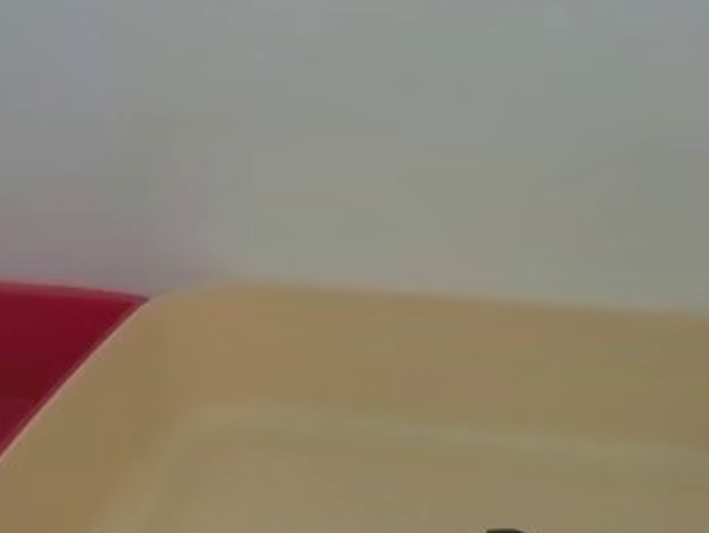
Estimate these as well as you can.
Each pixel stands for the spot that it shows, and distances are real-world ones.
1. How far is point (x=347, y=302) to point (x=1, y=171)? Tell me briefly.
The distance of point (x=347, y=302) from point (x=1, y=171) is about 21.2 cm.
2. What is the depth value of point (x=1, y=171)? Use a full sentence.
From where the picture was taken, point (x=1, y=171) is about 49.6 cm away.
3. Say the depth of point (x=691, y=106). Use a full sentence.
The distance between the camera and point (x=691, y=106) comes out to 41.6 cm.
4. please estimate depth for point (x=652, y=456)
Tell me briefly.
The camera sees point (x=652, y=456) at a depth of 42.6 cm.
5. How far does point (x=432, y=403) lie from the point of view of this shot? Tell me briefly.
Along the camera's viewing axis, point (x=432, y=403) is 45.1 cm out.
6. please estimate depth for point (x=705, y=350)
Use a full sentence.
From where the picture was taken, point (x=705, y=350) is about 43.0 cm away.
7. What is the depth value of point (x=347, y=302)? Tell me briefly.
By my estimate, point (x=347, y=302) is 45.1 cm from the camera.
